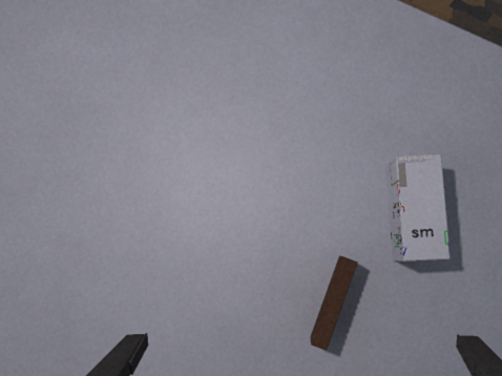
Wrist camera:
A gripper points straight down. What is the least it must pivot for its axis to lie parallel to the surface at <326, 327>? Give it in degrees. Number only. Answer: 90
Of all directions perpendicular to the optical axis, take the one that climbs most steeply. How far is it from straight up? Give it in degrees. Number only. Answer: 81
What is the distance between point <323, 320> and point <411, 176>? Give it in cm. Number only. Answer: 12.3
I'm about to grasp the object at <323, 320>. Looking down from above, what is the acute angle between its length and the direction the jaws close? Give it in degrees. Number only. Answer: 70
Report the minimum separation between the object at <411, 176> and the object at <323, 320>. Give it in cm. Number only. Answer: 3.1
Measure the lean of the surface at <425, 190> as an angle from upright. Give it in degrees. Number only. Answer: 90
